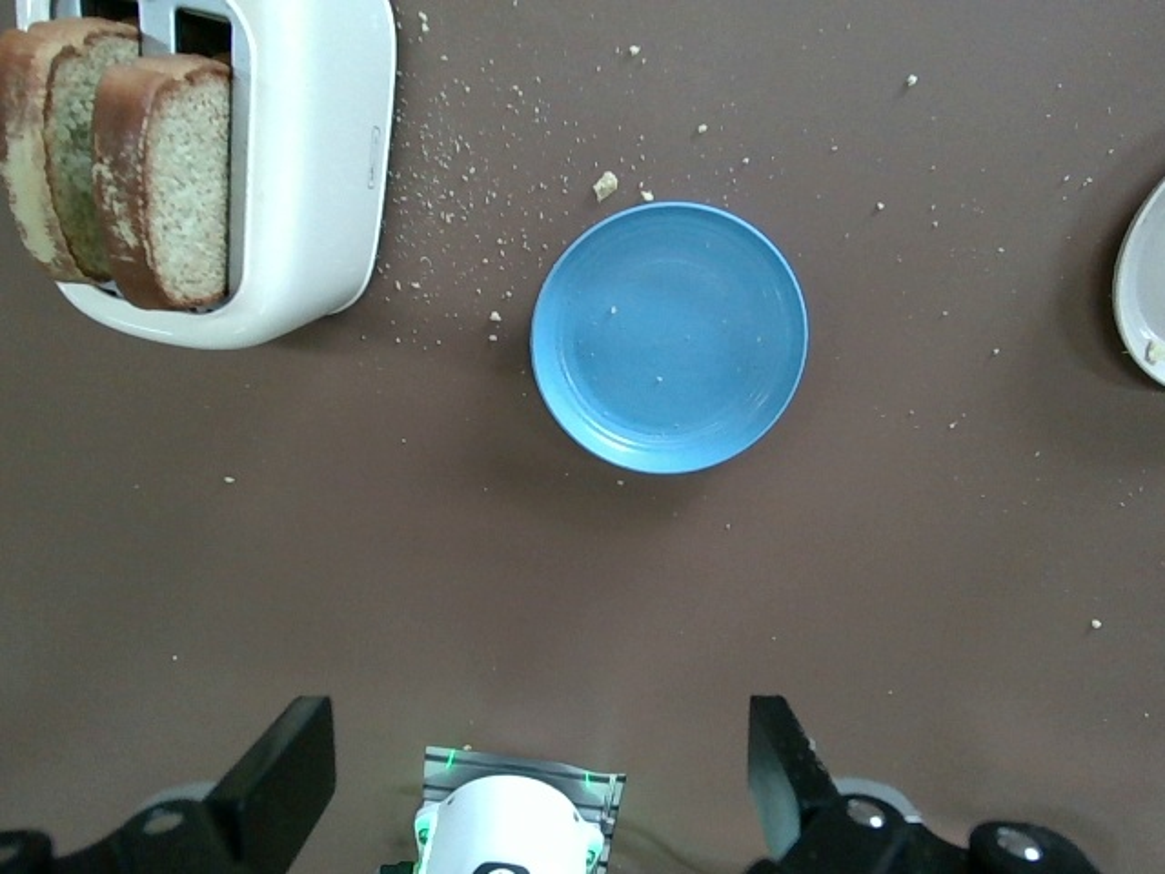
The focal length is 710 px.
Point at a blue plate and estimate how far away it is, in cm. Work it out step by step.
Position in the image: (668, 341)
Edges: (532, 337), (807, 337)
Apparent size = 807 - 532 = 275 px
Actual size: about 19.6 cm
Depth = focal length * actual size / apparent size = 710 * 19.6 / 275 = 50.6 cm
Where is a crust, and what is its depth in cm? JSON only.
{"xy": [131, 90], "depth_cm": 26.6}
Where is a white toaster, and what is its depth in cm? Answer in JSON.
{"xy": [314, 62], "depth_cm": 33.7}
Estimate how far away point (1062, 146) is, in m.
0.476
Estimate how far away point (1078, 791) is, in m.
0.684
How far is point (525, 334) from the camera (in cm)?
52.6
